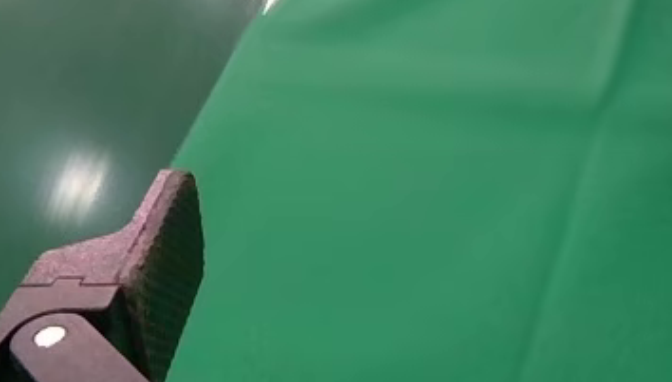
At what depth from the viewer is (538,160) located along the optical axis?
0.56 m

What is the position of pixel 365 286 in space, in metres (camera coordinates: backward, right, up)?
(-0.548, 0.021, -0.062)

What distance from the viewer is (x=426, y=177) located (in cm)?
57.9

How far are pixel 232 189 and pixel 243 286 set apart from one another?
80 millimetres

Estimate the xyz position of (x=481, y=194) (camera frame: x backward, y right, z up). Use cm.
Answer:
(-56.1, 10.0, -0.2)

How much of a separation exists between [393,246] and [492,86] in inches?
5.83

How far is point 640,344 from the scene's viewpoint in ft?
1.57

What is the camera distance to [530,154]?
1.868 ft

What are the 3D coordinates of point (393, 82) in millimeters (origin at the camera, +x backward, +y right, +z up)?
(-632, 46, 84)

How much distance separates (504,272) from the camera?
528mm

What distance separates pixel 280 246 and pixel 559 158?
0.20m

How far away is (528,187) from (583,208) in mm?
40

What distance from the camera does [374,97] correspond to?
0.63 meters

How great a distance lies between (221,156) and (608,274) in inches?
11.68

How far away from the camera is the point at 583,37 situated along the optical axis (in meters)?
0.61

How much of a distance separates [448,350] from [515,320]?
0.04m

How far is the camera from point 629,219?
524 millimetres

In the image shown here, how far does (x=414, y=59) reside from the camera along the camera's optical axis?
2.099 feet
